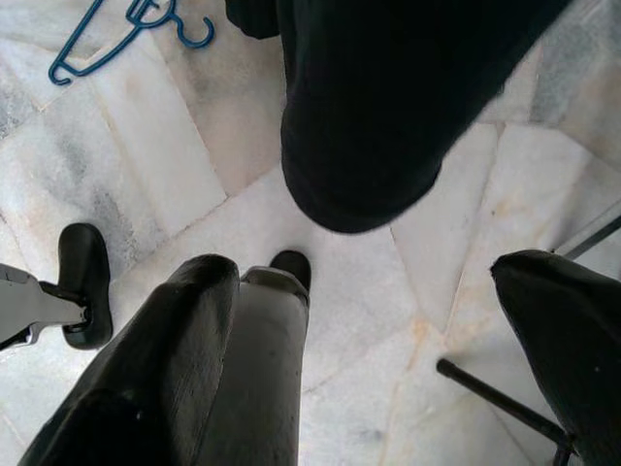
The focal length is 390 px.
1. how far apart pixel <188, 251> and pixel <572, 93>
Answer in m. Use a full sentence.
A straight line from pixel <188, 251> to pixel <572, 93> would be 0.681m long.
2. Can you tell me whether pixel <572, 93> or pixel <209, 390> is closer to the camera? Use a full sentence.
Weighing pixel <572, 93> against pixel <209, 390> for camera distance, the nearer is pixel <209, 390>.
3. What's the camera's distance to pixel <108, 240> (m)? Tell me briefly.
The image puts pixel <108, 240> at a depth of 0.626m.
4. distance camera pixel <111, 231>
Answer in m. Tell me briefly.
The depth at pixel <111, 231> is 0.625m.
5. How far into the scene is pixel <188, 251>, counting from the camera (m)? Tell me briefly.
The z-distance from the camera to pixel <188, 251> is 0.628m.
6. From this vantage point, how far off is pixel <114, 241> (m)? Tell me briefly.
From the lens, pixel <114, 241> is about 0.626m away.
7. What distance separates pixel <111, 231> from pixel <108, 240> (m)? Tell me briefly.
Measured point to point, pixel <111, 231> and pixel <108, 240> are 0.015m apart.
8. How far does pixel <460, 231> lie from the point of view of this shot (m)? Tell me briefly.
In camera coordinates, pixel <460, 231> has a depth of 0.635m.
